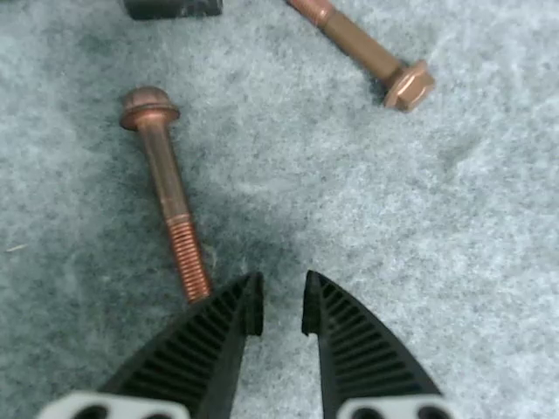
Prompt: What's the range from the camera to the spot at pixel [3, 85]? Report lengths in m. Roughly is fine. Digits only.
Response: 0.15

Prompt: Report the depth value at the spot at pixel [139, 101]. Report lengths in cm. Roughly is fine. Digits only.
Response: 13

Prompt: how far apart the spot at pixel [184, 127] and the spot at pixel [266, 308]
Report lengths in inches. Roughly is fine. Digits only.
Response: 3

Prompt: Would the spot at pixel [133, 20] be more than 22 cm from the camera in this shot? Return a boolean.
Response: False

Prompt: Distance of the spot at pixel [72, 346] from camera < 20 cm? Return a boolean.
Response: True

